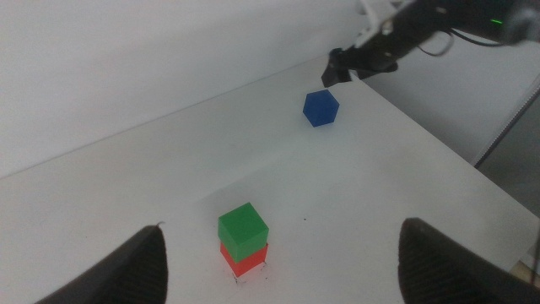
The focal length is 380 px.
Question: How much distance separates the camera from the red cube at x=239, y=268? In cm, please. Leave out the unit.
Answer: 54.6

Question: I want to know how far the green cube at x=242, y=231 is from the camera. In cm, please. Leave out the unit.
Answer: 49.8

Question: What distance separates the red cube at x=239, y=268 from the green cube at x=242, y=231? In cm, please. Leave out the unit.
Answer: 8.0

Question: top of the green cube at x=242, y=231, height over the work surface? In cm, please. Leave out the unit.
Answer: 10.9

